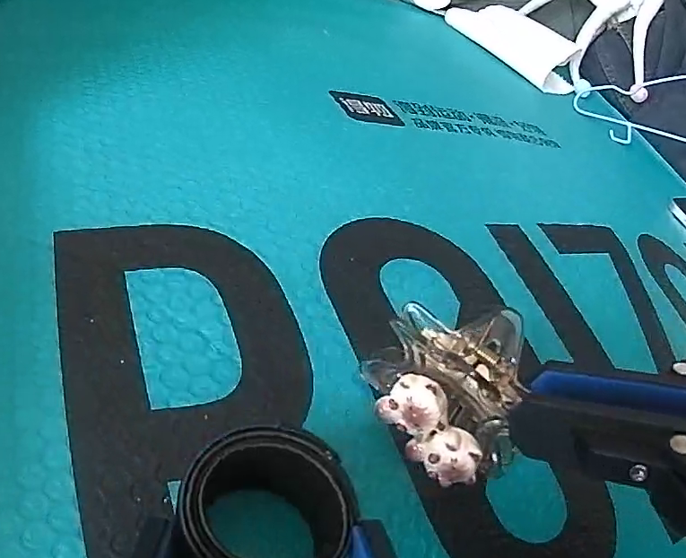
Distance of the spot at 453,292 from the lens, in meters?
0.231

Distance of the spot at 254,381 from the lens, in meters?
0.167

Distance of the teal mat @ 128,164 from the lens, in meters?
0.226

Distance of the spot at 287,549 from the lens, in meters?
0.130

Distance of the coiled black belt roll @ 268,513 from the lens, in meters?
0.135

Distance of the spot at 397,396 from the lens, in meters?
0.152

